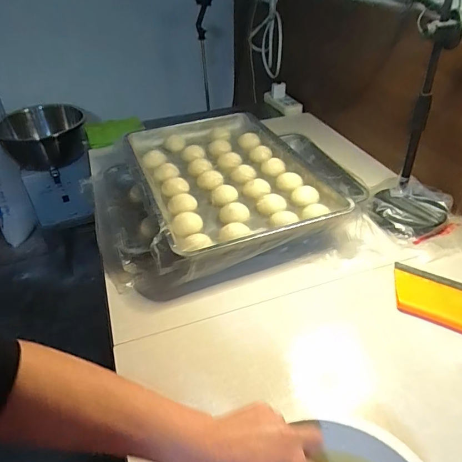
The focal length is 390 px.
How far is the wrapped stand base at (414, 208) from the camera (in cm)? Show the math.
Opposite edges: (366, 206), (451, 206)
True size: about 19.6 cm
Apparent size = 451 - 366 = 85 px
Depth = focal length * true size / apparent size = 390 * 19.6 / 85 = 89.9 cm
